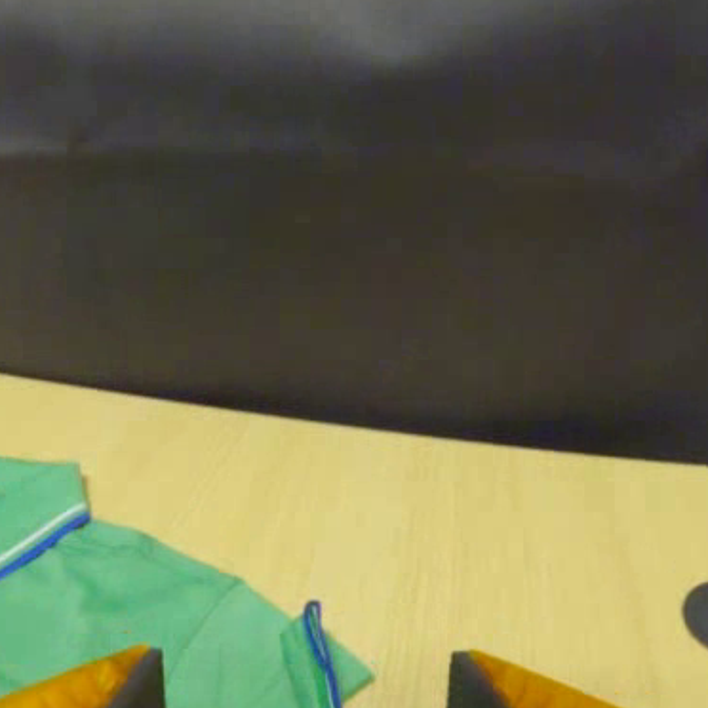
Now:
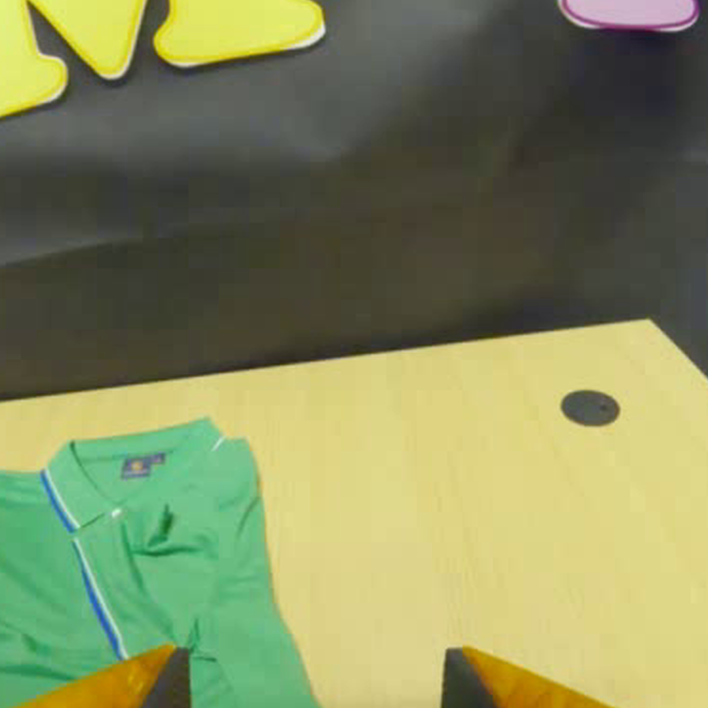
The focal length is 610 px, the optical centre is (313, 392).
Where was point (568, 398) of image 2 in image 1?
[695, 593]
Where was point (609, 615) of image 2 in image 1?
out of view
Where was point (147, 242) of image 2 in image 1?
[77, 165]
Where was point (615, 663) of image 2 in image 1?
out of view
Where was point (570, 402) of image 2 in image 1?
[697, 601]
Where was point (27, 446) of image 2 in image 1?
out of view
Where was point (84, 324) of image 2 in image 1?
out of view
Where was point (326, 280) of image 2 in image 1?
[341, 286]
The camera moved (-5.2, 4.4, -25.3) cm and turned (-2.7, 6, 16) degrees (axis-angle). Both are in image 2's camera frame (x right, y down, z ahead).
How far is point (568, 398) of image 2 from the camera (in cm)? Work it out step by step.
Match in image 1: (695, 593)
Lens distortion: too large to triangulate
Depth by eye ≈ 51.2 cm
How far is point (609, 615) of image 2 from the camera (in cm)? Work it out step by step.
Match in image 1: out of view, so can't triangulate
Depth by eye ≈ 31.7 cm
